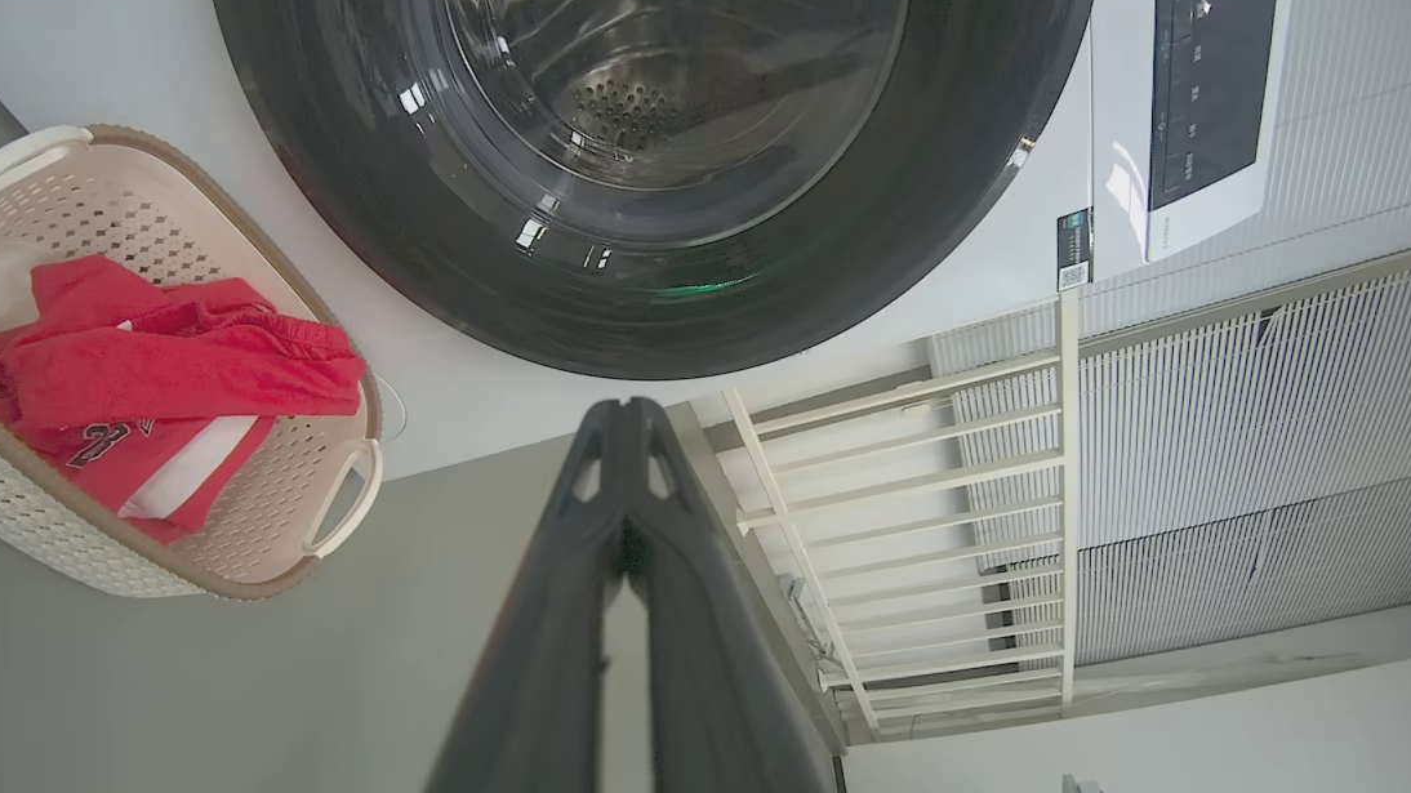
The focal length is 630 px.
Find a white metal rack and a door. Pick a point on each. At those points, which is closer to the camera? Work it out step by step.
White metal rack: pixel (906, 482), depth: about 165.5 cm
Door: pixel (986, 124), depth: about 36.0 cm
Comparison: 36.0 < 165.5
Closer: door
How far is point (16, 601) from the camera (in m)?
0.374
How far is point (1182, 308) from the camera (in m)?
1.343
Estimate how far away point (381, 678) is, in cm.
65.9
